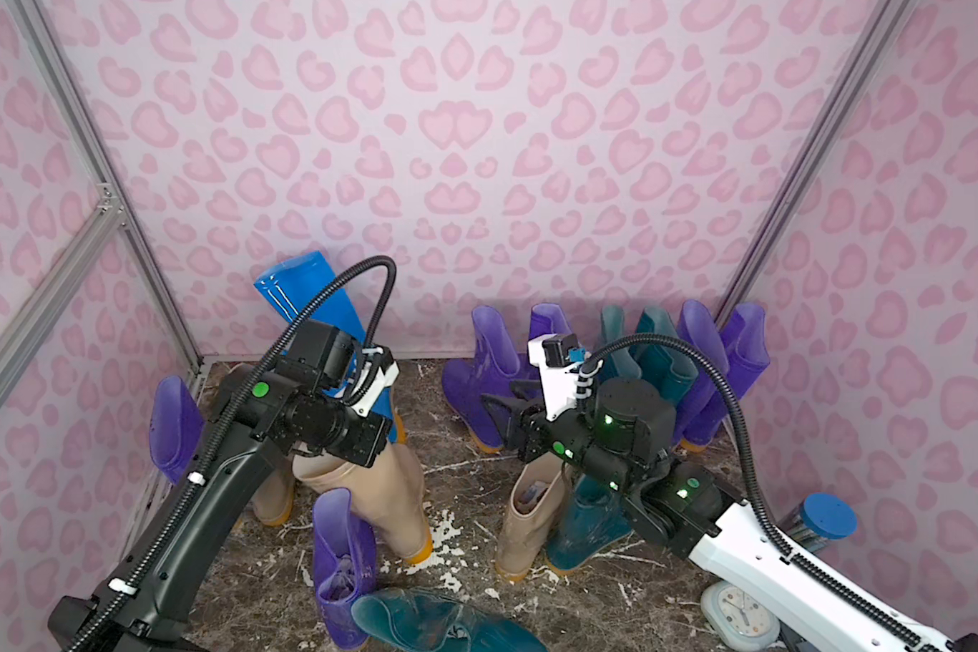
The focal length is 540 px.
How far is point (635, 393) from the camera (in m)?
0.516
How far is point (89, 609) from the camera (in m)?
0.411
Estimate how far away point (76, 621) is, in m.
0.406
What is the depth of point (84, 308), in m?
0.900
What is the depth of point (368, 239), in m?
1.047
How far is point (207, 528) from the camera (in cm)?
44.0
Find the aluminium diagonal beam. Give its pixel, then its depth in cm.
(106, 217), 90.7 cm
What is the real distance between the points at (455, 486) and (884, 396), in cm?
68.9
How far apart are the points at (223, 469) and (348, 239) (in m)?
0.697
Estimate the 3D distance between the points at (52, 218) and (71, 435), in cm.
34.0
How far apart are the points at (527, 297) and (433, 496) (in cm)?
47.6
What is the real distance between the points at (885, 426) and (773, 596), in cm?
53.6
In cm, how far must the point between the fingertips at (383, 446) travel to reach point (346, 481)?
7.4
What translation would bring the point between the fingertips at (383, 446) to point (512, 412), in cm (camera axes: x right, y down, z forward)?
15.5, -4.9, -13.1
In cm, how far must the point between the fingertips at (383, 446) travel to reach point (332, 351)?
21.1
